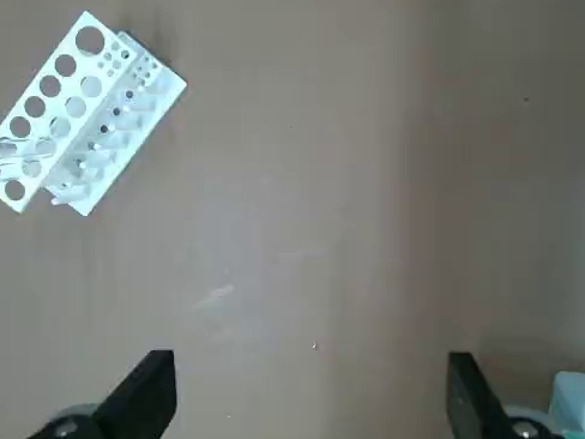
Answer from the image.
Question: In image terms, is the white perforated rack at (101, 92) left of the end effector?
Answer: Yep

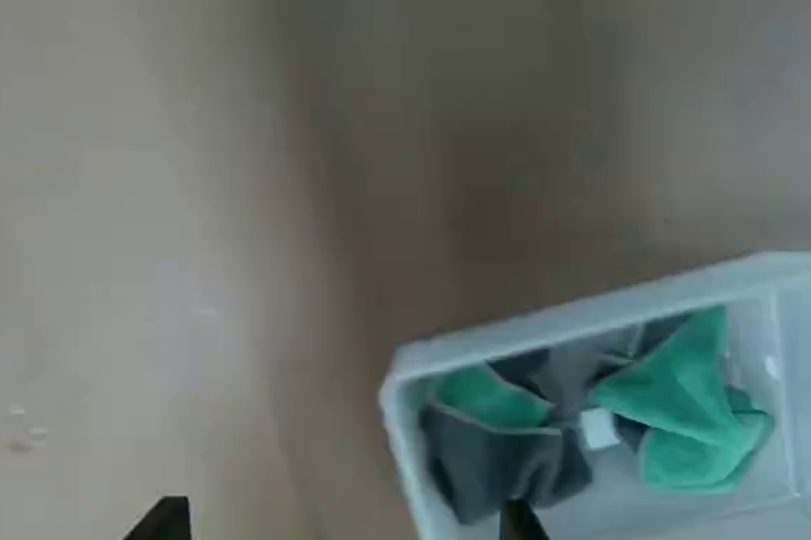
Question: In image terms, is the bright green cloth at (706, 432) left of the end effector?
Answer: Nope

